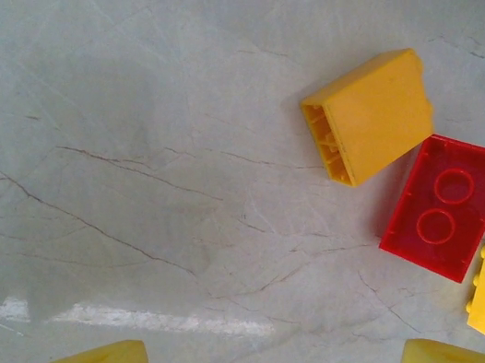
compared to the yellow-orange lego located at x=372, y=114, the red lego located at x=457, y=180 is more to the right in this shot.
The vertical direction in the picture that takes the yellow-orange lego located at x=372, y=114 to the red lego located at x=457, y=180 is down.
